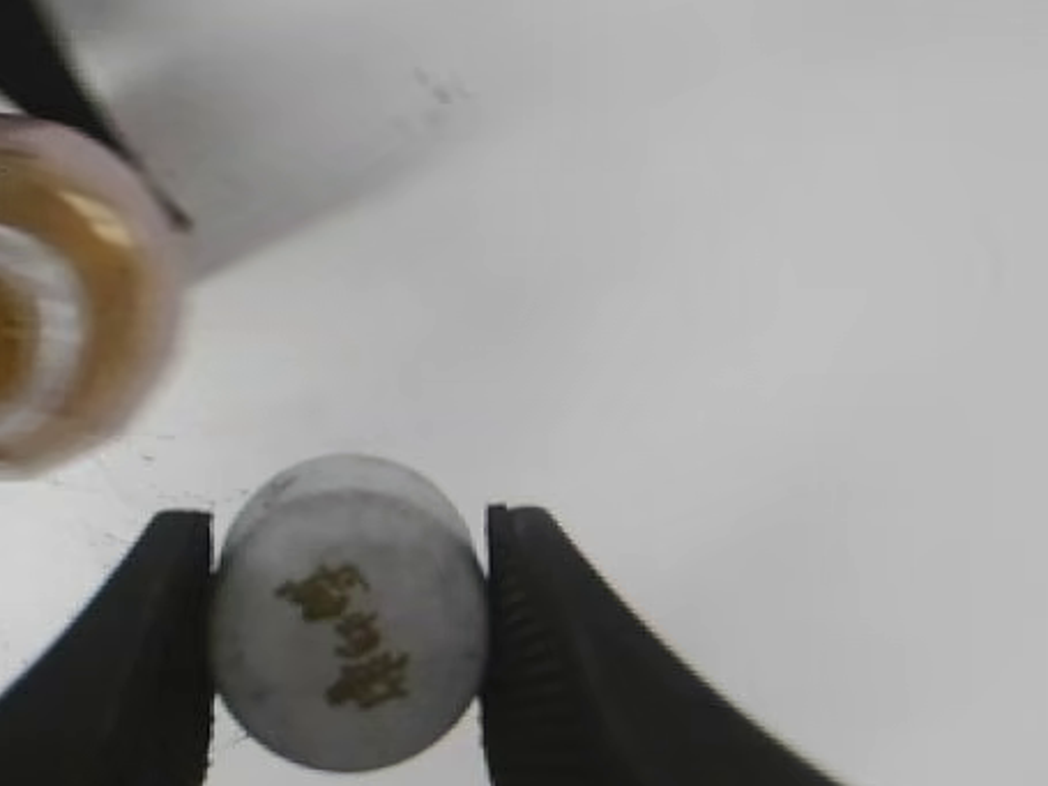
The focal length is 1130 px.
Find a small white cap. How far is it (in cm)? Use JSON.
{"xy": [348, 611], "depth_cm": 11.2}
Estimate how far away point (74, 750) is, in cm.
7.6
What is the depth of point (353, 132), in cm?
35.5
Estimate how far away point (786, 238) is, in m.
0.390
